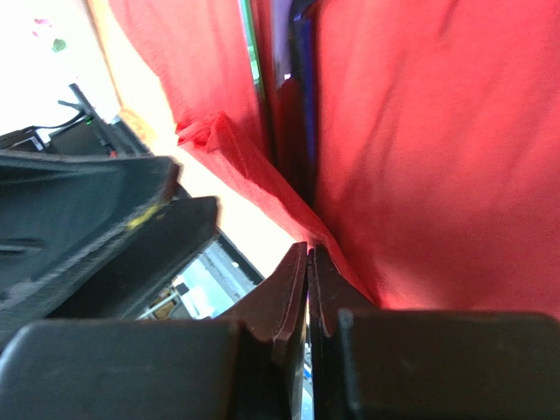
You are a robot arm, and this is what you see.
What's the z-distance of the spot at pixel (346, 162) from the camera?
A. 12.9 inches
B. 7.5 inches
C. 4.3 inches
C.

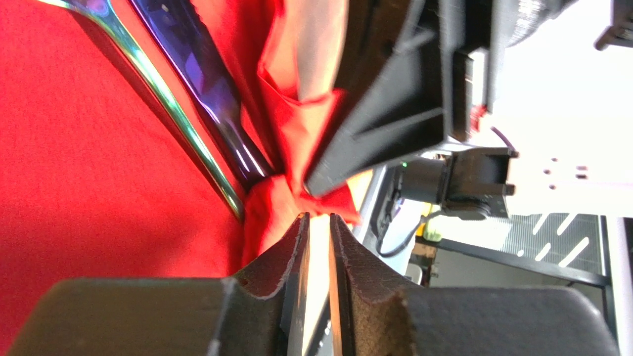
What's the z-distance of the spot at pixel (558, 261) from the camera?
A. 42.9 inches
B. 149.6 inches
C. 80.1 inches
B.

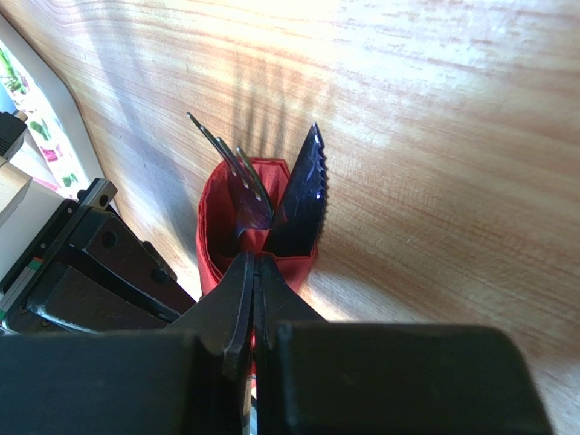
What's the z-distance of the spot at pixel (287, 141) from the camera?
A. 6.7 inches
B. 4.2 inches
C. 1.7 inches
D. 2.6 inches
B.

